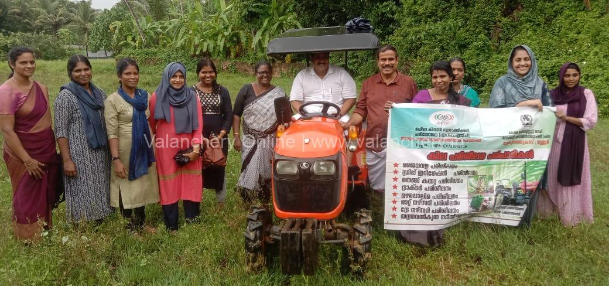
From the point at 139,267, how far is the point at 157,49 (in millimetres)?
19571

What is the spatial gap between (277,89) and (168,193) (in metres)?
1.63

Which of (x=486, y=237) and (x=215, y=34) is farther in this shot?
(x=215, y=34)

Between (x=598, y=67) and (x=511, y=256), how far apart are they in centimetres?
690

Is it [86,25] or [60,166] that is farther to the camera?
[86,25]

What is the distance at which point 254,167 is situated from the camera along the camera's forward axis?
4.43m

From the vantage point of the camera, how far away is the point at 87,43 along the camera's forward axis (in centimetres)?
3975

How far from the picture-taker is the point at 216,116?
14.3ft

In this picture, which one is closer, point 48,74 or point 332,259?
point 332,259

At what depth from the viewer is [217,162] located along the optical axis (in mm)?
4176

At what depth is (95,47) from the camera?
108ft

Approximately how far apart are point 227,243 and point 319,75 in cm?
205

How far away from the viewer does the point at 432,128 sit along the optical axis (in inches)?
139

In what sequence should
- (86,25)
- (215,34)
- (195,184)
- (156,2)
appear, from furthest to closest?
(86,25), (156,2), (215,34), (195,184)

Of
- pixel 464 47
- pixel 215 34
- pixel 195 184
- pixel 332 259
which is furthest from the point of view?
pixel 215 34

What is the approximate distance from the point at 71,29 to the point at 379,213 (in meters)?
46.9

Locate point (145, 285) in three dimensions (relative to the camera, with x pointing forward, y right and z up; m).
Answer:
(3.06, -1.24, -1.11)

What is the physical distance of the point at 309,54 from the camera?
468cm

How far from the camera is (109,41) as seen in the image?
104 feet

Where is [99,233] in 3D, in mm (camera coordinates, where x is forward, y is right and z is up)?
(3611, -1882, -832)

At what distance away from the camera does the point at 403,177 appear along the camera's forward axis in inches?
140

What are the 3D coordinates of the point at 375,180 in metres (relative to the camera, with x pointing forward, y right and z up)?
(4.30, 0.77, -0.41)

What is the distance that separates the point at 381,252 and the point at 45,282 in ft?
8.90
